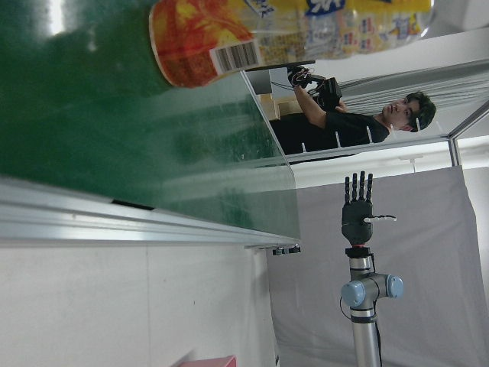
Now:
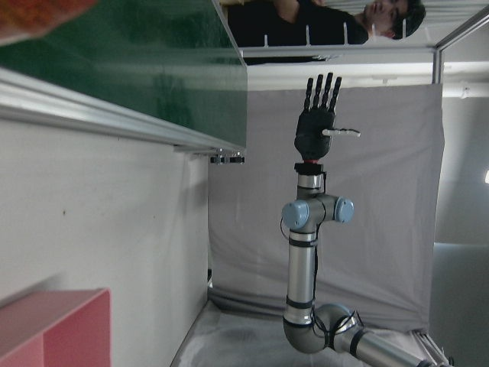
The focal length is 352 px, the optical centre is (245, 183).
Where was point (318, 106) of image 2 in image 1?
[356, 199]
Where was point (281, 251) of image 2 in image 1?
[342, 333]
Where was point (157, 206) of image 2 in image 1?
[238, 295]
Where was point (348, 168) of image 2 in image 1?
[392, 248]
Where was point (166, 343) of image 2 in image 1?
out of view
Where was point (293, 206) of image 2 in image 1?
[350, 286]
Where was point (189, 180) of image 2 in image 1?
[255, 271]
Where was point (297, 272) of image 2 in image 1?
[363, 347]
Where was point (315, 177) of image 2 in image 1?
[364, 259]
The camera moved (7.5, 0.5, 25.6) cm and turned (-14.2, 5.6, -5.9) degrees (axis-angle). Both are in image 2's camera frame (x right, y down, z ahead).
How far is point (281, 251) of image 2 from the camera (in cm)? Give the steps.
Match in image 1: (342, 333)
Lens distortion: small
With the camera's turn undone = (342, 333) rotated by (14.2, -5.6, 5.9) degrees = (290, 243)
Parallax in x = 290 - 281 = 9 px, too small to triangulate
Depth ≈ 152.9 cm
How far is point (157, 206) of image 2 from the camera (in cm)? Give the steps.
Match in image 1: (238, 295)
Lens distortion: small
With the camera's turn undone = (238, 295) rotated by (14.2, -5.6, 5.9) degrees = (198, 202)
Parallax in x = 198 - 157 = 41 px
Pixels from centre = 198 - 245 = -47 px
Depth = (focal length × move right - pixels from centre × move ahead) / parallax = (352 × 7.5 - (-47) × 25.6) / 41 = (2640 - (-1203.2)) / 41 = 3843.2 / 41 = 93.7 cm
